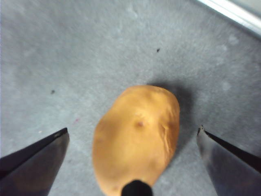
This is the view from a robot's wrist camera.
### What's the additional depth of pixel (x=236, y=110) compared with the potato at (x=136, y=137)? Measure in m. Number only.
0.039

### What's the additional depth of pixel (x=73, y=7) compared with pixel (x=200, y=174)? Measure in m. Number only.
0.049

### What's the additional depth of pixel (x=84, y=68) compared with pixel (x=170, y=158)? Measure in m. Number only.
0.071

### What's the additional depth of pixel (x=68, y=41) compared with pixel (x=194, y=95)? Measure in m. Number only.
0.035

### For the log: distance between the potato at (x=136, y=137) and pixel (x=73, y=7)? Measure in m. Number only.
0.172

